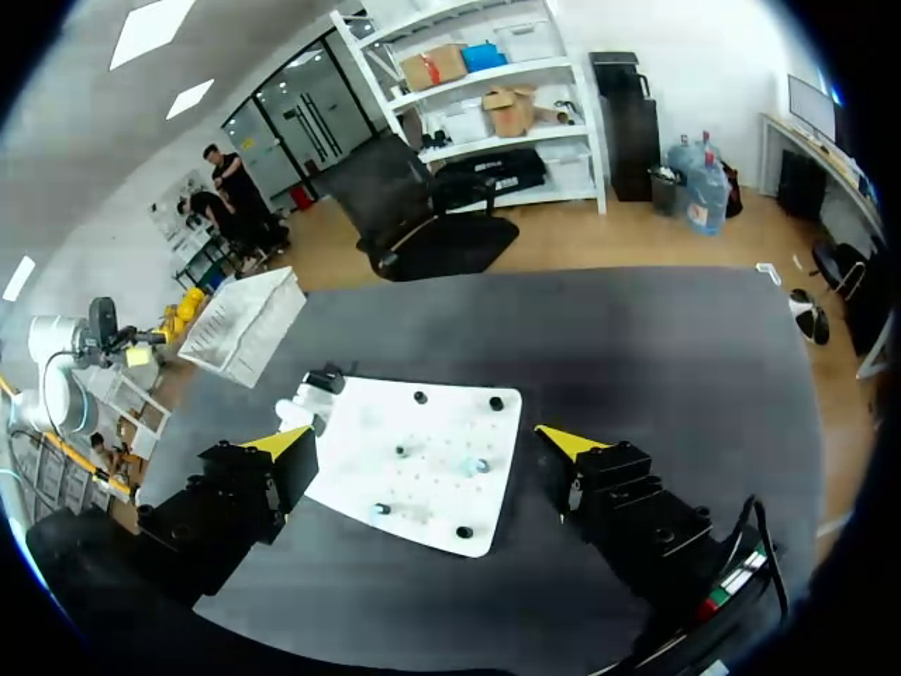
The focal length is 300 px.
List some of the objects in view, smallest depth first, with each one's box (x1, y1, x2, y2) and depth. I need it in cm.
1. white perforated board: [293, 377, 522, 558], 25.5 cm
2. white plastic bin: [179, 269, 305, 389], 62.2 cm
3. cardboard box: [483, 86, 535, 138], 120.1 cm
4. black trash bin: [649, 168, 686, 217], 121.6 cm
5. white metal shelf: [420, 124, 588, 163], 130.5 cm
6. white plastic bin: [438, 97, 493, 145], 139.9 cm
7. white plastic bin: [536, 139, 593, 190], 145.6 cm
8. white metal shelf: [450, 183, 598, 213], 165.6 cm

